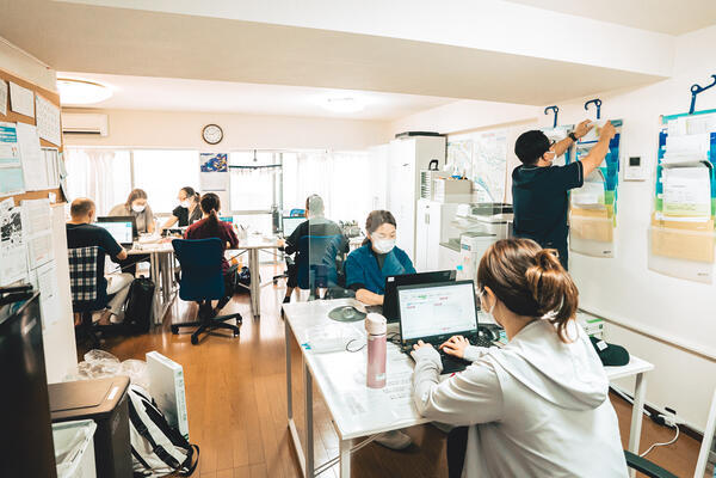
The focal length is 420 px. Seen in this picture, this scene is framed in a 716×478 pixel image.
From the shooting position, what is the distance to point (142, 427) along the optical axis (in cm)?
210

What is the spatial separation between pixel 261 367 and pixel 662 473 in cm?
273

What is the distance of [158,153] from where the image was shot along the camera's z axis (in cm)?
653

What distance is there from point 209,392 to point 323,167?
175 inches

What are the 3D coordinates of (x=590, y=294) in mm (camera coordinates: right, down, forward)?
(1721, 412, 3105)

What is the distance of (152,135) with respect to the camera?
6.13 meters

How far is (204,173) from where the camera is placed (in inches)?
252

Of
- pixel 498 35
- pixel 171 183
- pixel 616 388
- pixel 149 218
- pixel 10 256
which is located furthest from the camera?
pixel 171 183

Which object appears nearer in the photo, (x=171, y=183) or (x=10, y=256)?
(x=10, y=256)

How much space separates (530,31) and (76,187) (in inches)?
253

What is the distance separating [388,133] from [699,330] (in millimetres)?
5433

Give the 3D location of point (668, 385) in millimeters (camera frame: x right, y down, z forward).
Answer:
(1923, 904, 2590)

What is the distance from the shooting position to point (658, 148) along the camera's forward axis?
8.39 feet

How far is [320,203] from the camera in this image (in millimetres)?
3354

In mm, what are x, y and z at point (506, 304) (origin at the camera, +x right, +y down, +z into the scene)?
(441, 193, 1243)

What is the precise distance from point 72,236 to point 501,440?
11.8 ft

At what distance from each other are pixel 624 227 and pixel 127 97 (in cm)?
535

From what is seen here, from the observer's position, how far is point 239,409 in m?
2.75

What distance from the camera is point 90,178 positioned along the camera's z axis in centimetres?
615

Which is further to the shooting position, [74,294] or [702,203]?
[74,294]

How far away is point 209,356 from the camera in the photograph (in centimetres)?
354

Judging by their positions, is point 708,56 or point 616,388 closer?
point 708,56

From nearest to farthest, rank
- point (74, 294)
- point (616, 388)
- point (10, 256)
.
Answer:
point (10, 256) → point (616, 388) → point (74, 294)
